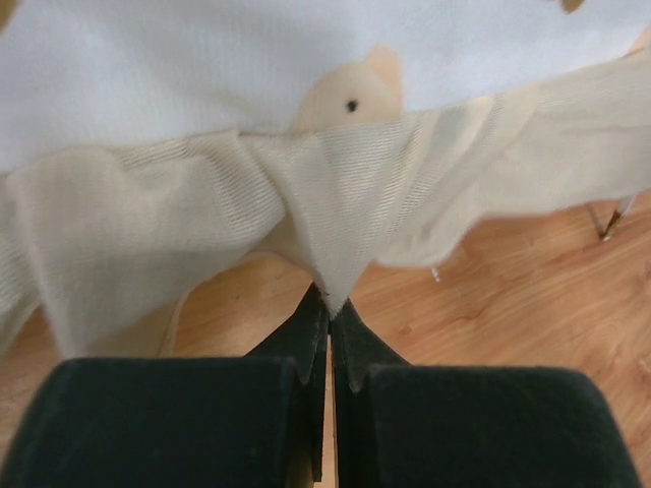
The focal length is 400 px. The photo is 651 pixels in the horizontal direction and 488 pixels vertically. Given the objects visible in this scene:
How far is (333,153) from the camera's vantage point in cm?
10.0

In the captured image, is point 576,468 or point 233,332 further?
point 233,332

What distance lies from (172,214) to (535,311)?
0.303m

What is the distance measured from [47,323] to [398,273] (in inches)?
7.18

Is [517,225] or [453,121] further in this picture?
[517,225]

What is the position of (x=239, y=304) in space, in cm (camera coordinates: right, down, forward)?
(-4.7, 2.9, 20.2)

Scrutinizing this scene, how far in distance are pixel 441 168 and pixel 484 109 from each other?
2.1 centimetres

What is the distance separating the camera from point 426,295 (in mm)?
260

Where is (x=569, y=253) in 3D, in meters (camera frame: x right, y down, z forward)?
(0.203, 0.005, 0.337)

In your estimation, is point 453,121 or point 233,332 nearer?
point 453,121

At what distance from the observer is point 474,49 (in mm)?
108

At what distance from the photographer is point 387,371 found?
1.35 inches

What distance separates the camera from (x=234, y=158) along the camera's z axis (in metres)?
0.090

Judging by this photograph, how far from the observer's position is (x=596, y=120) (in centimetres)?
14.0

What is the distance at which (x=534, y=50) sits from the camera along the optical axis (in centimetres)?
11.9

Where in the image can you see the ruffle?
[336,214]

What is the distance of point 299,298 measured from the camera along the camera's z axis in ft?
0.714
